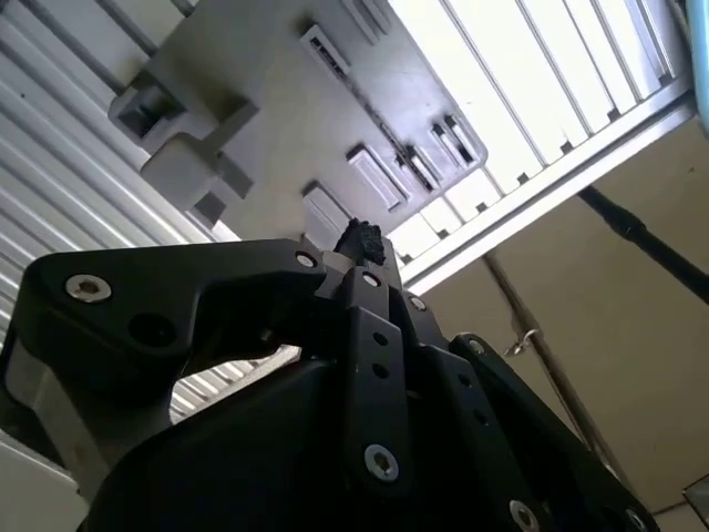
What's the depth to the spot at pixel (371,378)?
7.9 cm
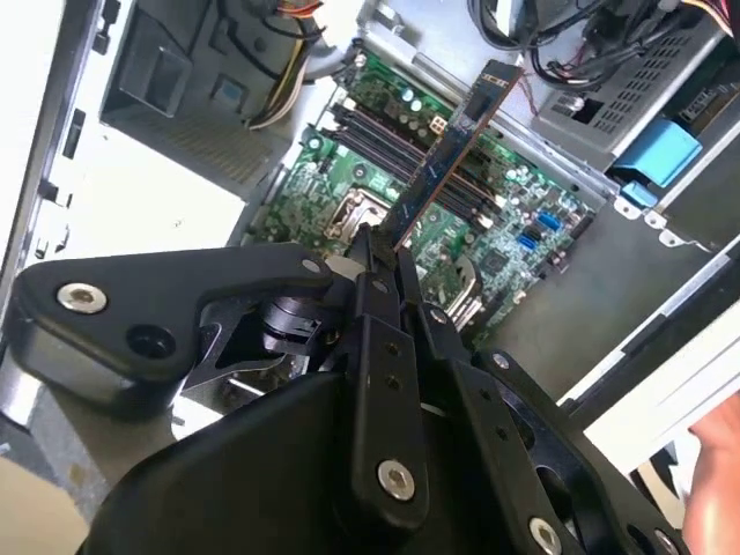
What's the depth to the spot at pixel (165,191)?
24.7 cm
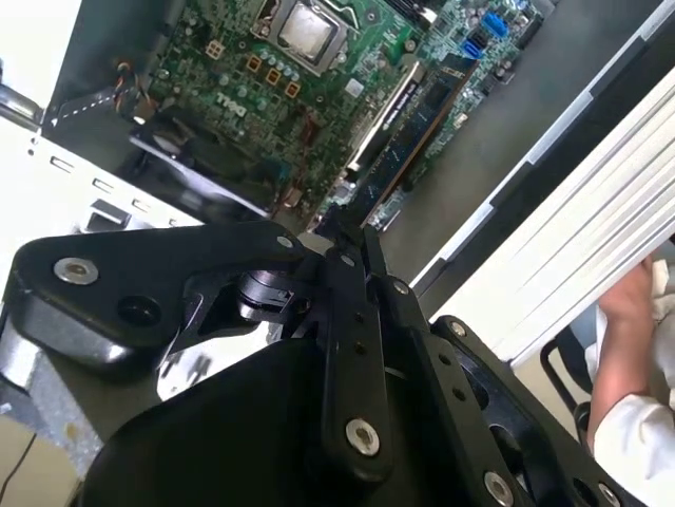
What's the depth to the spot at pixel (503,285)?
27.8 cm
